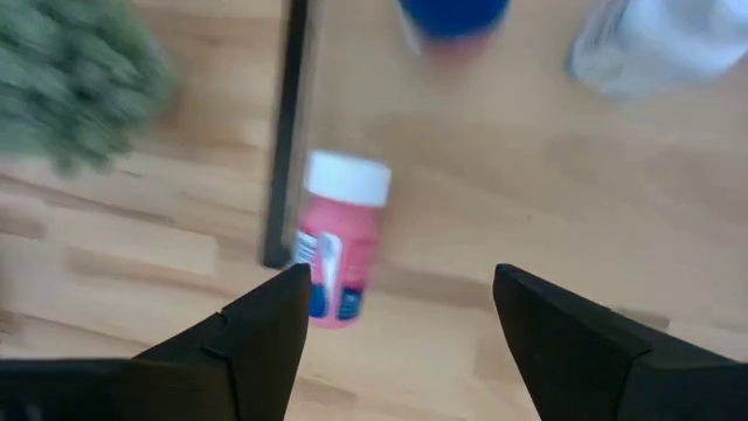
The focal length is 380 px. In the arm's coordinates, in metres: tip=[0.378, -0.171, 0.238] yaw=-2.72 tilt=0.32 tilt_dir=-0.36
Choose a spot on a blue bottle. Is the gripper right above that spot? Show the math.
Blue bottle: pixel (455, 18)
Where the gripper would land: (430, 225)
Error right in the image ≈ 0.011 m
Error up in the image ≈ 0.077 m
Image right, in the arm's axes = (cos(yaw), sin(yaw)) = (cos(-2.72), sin(-2.72)) = (-0.912, -0.409)
Image up, in the arm's axes = (-sin(yaw), cos(yaw)) = (0.409, -0.912)
Move = error right * image right + error up * image up = 0.011 * (-0.912, -0.409) + 0.077 * (0.409, -0.912) = (0.021, -0.075) m
New position = tip + move = (0.378, -0.171) + (0.021, -0.075) = (0.399, -0.246) m
Distance to move = sqrt(0.021^2 + (-0.075)^2) = 0.078 m
Lined up (within 0.02 m)? 0.078 >= 0.02, so no
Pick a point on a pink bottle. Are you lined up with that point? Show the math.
Pink bottle: pixel (337, 239)
Where the gripper would land: (430, 225)
Error right in the image ≈ -0.038 m
Error up in the image ≈ -0.002 m
Image right, in the arm's axes = (cos(yaw), sin(yaw)) = (cos(-2.72), sin(-2.72)) = (-0.912, -0.409)
Image up, in the arm's axes = (-sin(yaw), cos(yaw)) = (0.409, -0.912)
Move = error right * image right + error up * image up = -0.038 * (-0.912, -0.409) + (-0.002) * (0.409, -0.912) = (0.034, 0.017) m
New position = tip + move = (0.378, -0.171) + (0.034, 0.017) = (0.412, -0.154) m
Distance to move = sqrt(0.034^2 + 0.017^2) = 0.038 m
Lined up (within 0.02 m)? 0.038 >= 0.02, so no
